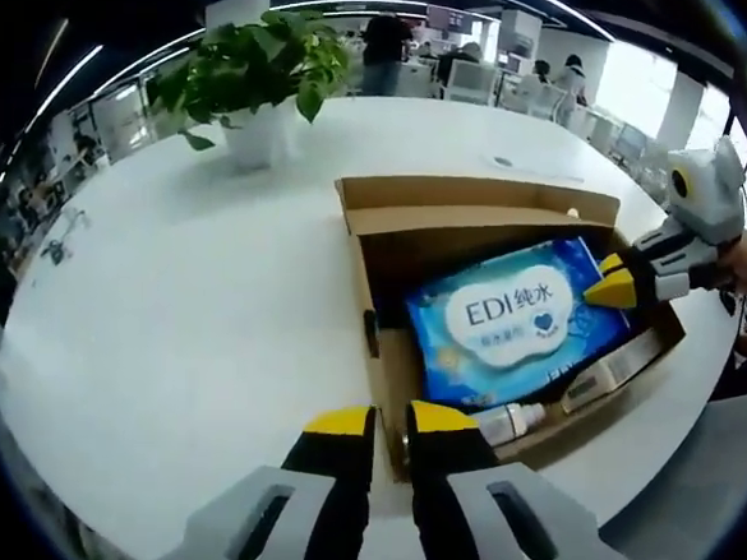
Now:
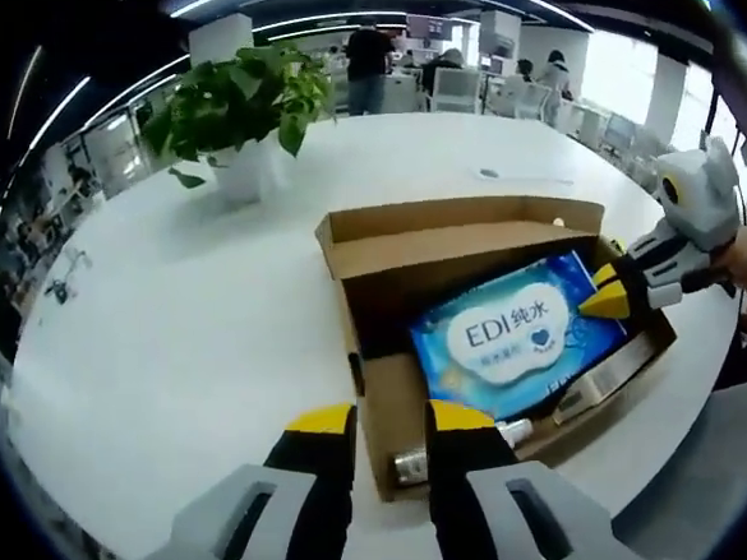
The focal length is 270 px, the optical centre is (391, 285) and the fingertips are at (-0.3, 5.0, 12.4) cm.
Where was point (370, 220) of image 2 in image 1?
[385, 188]
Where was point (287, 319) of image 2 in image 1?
[294, 283]
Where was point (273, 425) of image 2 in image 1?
[279, 398]
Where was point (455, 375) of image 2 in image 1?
[451, 354]
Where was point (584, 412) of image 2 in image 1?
[597, 400]
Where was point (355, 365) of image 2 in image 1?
[370, 324]
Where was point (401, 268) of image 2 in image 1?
[422, 230]
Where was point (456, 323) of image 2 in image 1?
[456, 299]
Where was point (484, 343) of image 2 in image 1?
[485, 322]
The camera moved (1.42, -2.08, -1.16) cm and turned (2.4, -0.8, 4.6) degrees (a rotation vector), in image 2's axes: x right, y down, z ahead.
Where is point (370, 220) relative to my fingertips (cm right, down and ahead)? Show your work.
Match in image 1: (385, 188)
Lens distortion: too large to triangulate
Depth by eye ≈ 33.6 cm
Right of the camera ≈ -2.6 cm
Down from the camera ≈ -8.3 cm
Offset = (right, down, depth) − fingertips = (-2.6, -8.3, 33.6) − (-0.3, 5.0, 12.4) = (-2.3, -13.3, 21.2) cm
Would the fingertips close on that exact spot? no
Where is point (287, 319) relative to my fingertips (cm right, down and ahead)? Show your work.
Match in image 1: (294, 283)
Lens distortion: too large to triangulate
Depth by eye ≈ 27.9 cm
Right of the camera ≈ -11.3 cm
Down from the camera ≈ 3.8 cm
Offset = (right, down, depth) − fingertips = (-11.3, 3.8, 27.9) − (-0.3, 5.0, 12.4) = (-11.0, -1.2, 15.5) cm
Would the fingertips close on that exact spot? no
